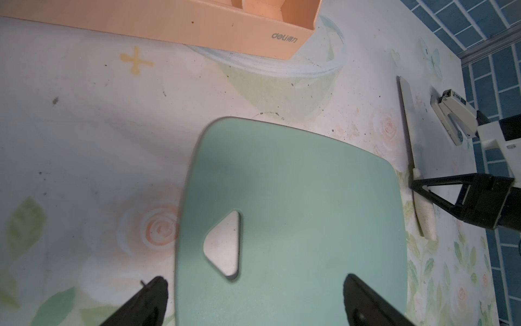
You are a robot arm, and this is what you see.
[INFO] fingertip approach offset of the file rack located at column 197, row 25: 12.1 cm
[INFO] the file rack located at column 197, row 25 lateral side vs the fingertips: left
